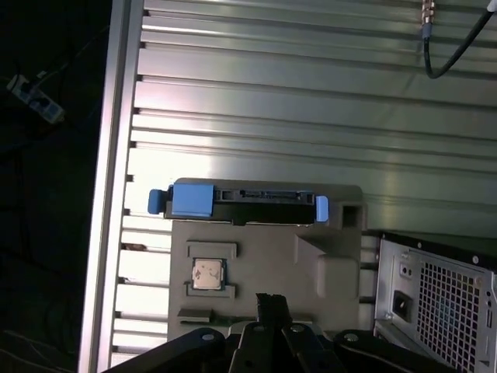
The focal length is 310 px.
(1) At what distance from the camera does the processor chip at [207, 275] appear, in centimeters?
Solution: Approximately 34.0 centimeters.
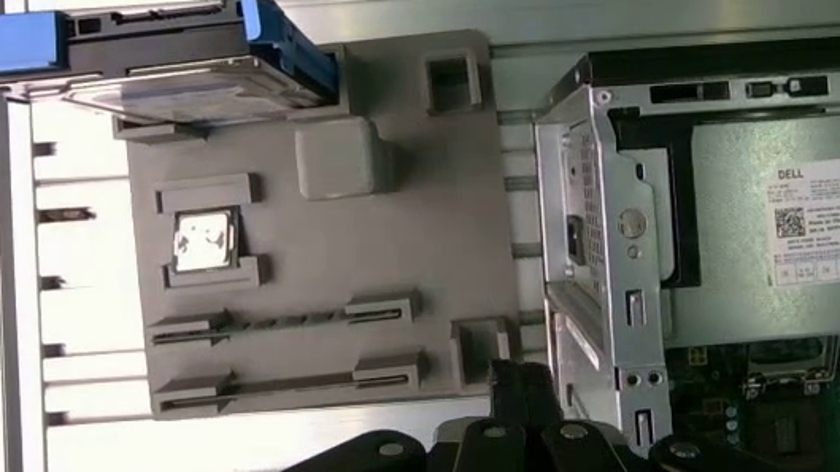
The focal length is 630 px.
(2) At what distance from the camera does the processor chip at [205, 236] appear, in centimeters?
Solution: Approximately 35.5 centimeters.
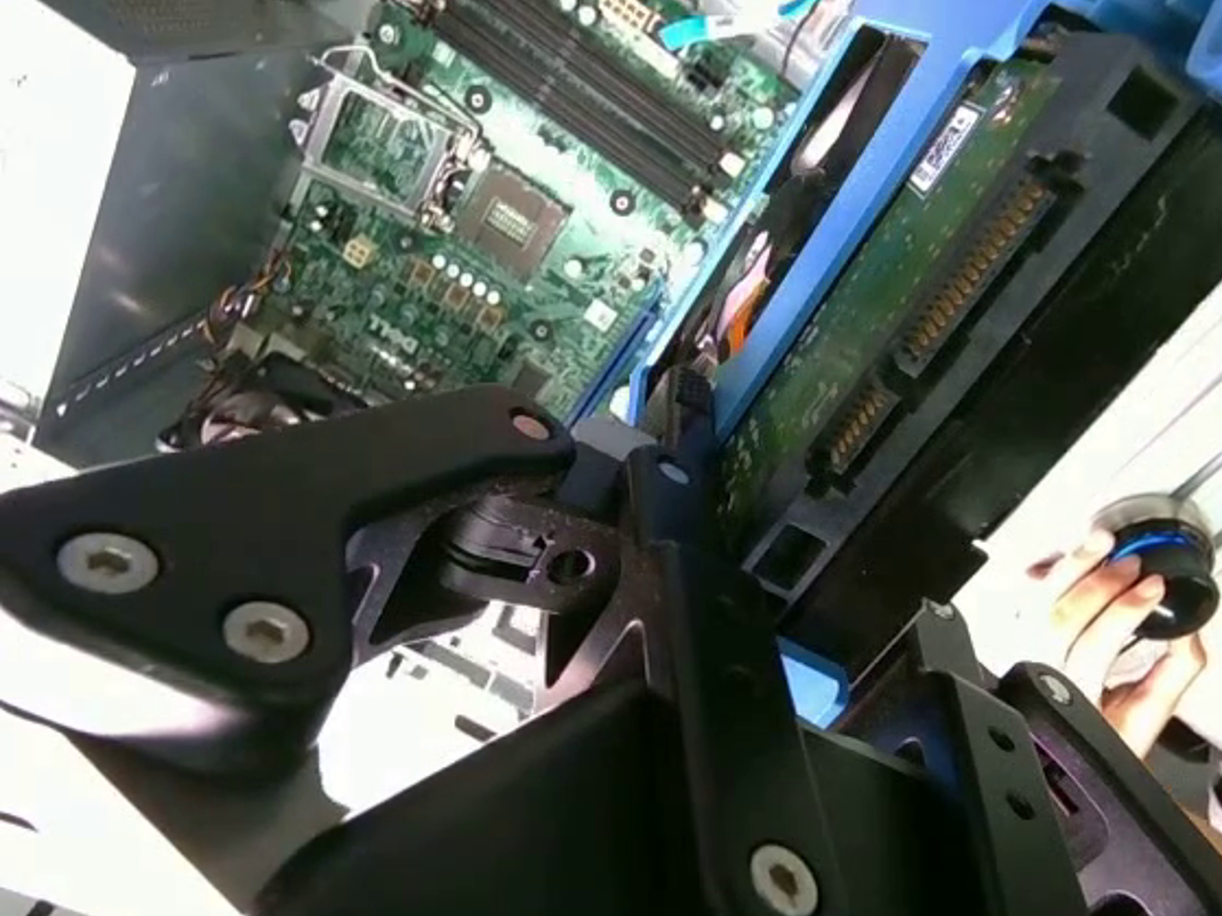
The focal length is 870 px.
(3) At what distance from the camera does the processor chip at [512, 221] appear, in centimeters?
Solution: Approximately 39.8 centimeters.
